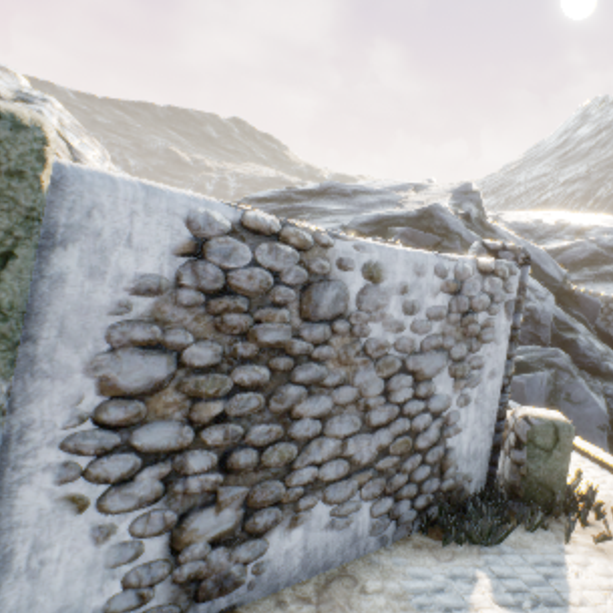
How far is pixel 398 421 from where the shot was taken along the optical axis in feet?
20.9

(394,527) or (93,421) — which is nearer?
(93,421)

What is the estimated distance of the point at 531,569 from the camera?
247 inches

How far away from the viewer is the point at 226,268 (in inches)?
183

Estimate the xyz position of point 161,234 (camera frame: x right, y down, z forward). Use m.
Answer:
(-0.86, -0.47, 4.28)

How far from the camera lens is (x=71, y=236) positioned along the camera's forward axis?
3909 mm

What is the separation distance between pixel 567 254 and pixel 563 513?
20.2m

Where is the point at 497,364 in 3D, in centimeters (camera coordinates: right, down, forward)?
(232, 71, 753)

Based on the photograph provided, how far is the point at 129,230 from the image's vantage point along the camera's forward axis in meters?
4.13

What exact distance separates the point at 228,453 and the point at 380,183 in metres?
24.2

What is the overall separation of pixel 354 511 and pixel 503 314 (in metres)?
2.90

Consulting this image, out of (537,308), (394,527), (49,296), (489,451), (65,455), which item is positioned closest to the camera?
(49,296)

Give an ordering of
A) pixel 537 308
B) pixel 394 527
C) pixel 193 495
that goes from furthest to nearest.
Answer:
pixel 537 308, pixel 394 527, pixel 193 495

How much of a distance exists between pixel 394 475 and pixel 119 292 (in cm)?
350

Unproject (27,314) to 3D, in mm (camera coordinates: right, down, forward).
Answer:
(-1434, 22, 3843)

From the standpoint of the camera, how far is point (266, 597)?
215 inches

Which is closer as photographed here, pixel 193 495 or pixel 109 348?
pixel 109 348

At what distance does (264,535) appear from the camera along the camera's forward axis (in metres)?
5.36

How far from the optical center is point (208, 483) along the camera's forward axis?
4893 mm

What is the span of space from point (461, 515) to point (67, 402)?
4.84 m

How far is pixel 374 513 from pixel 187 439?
2.42 m

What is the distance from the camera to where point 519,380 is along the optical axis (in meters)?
14.6

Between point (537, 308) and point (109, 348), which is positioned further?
point (537, 308)
